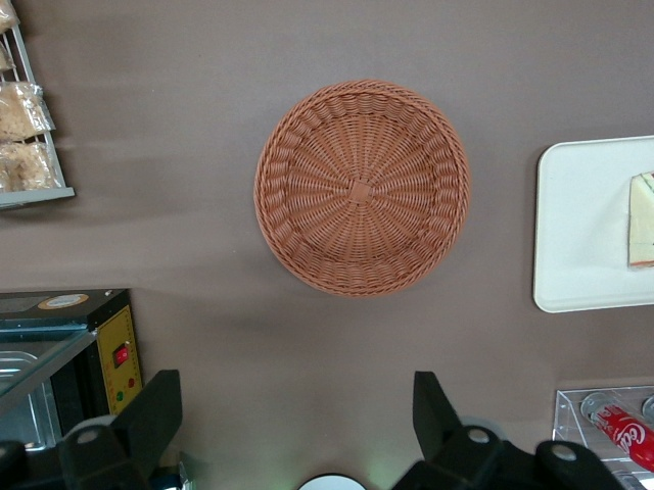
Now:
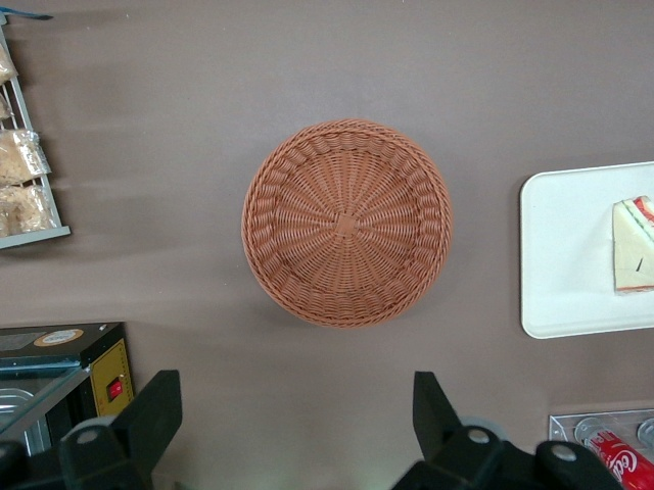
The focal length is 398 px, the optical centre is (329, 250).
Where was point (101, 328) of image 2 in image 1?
[107, 293]
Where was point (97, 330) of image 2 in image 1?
[102, 295]
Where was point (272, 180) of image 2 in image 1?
[286, 142]
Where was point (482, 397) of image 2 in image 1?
[491, 371]
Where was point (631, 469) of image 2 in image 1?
[639, 441]
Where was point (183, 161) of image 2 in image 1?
[193, 122]
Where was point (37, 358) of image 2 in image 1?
[42, 320]
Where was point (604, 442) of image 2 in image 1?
[611, 416]
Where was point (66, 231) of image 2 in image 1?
[71, 192]
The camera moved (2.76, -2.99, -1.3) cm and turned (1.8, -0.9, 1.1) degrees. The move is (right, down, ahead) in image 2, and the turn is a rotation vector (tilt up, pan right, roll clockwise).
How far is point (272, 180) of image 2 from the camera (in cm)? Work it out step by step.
In image 1: (286, 142)
Lens distortion: small
Without the rotation = (286, 142) rotated by (-1.8, 0.9, -1.1) degrees = (291, 156)
Shift in y = 156 - 180 = -24 px
Pixels from centre = 156 - 250 = -94 px
Depth = (focal length · move down - pixels from centre · move ahead) / shift = (398 · (-2.99) - (-94) · (-1.3)) / (-24) = (-1190.02 - 122.2) / (-24) = -1312.22 / (-24) = 54.7 cm
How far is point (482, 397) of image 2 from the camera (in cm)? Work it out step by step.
In image 1: (491, 371)
Lens distortion: small
Without the rotation = (491, 371) rotated by (-1.8, 0.9, -1.1) degrees = (502, 382)
Shift in x = 502 - 482 = 20 px
Pixels from centre = 502 - 329 = 173 px
Depth = (focal length · move right - pixels from centre · move ahead) / shift = (398 · 2.76 - 173 · (-1.3)) / 20 = (1098.48 - (-224.9)) / 20 = 1323.38 / 20 = 66.2 cm
